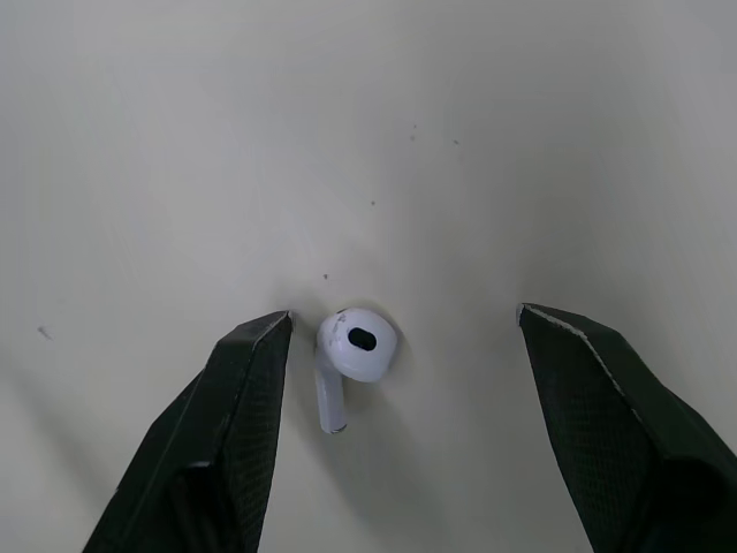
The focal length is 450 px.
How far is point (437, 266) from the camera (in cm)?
9.8
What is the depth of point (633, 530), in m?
0.062
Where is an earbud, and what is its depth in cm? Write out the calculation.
Pixel: (357, 342)
Endpoints: (317, 370), (386, 370)
Span in pixels = 386 - 317 = 69 px
True span: about 1.6 cm
Distance from the camera = focal length * true span / span in pixels = 450 * 1.6 / 69 = 10.4 cm
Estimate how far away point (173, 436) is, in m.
0.062
